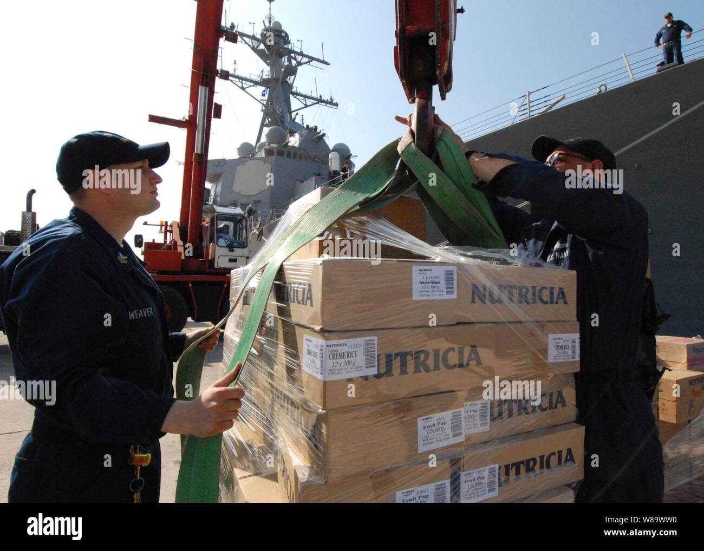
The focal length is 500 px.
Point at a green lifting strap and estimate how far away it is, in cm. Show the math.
Pixel: (342, 201)
Edges: (176, 499), (457, 145)
Size in pixels = √((457 - 176)² + (499 - 145)²) = 452 px
Actual size ≈ 114.8 cm
Depth = focal length · actual size / size in pixels = 500 · 114.8 / 452 = 127.0 cm
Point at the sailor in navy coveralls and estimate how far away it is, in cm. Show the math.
Pixel: (602, 292)
Edges: (546, 137), (644, 500)
Size in pixels = √((644 - 546)² + (500 - 137)²) = 376 px
Actual size ≈ 93.6 cm
Depth = focal length · actual size / size in pixels = 500 · 93.6 / 376 = 124.5 cm
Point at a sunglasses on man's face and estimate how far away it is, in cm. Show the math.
Pixel: (561, 157)
Edges: (545, 161), (591, 159)
Size in pixels = √((591 - 545)² + (161 - 159)²) = 46 px
Actual size ≈ 13.0 cm
Depth = focal length · actual size / size in pixels = 500 · 13.0 / 46 = 141.3 cm
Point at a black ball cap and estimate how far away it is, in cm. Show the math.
Pixel: (103, 155)
Edges: (56, 162), (168, 144)
Size in pixels = √((168 - 56)² + (162 - 144)²) = 113 px
Actual size ≈ 25.8 cm
Depth = focal length · actual size / size in pixels = 500 · 25.8 / 113 = 114.2 cm
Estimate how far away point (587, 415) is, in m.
1.25
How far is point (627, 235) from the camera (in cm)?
121.8
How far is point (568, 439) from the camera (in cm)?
120.0
